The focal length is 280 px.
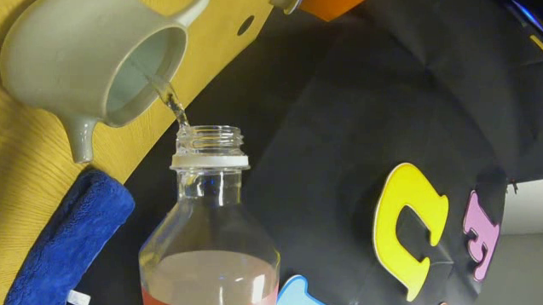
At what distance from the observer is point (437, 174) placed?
27.58 inches

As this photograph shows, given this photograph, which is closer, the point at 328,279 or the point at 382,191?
the point at 328,279

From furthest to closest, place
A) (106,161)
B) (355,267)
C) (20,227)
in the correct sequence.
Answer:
(355,267) > (106,161) > (20,227)

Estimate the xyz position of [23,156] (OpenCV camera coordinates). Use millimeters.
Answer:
(-169, -9, 131)

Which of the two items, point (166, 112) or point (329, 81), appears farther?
point (329, 81)

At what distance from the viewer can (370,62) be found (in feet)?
1.988

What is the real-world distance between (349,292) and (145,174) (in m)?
0.497

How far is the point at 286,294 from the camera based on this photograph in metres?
0.439

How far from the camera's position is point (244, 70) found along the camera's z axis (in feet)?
1.863

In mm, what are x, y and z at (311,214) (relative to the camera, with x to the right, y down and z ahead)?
(79, 129, 501)

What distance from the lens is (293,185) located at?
1.658ft

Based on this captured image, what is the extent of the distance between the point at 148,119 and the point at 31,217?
23.2 centimetres

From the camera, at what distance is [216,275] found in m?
0.075

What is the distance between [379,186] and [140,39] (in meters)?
0.606

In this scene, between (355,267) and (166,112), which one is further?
(355,267)

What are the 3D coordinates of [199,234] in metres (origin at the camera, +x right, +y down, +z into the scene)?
(-0.024, 0.032, 0.085)

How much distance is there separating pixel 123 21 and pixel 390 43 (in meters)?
0.692

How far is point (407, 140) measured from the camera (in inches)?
26.15

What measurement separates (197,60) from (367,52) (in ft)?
1.415

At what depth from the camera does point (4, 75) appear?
0.074 metres

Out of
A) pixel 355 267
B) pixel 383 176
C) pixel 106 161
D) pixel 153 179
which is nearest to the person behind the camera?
pixel 106 161

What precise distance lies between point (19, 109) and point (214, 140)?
0.418 feet

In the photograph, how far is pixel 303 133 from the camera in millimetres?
559
